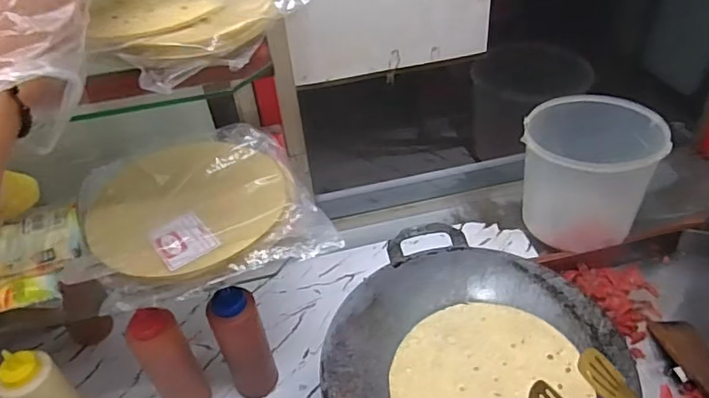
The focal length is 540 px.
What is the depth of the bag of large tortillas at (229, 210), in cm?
62.8
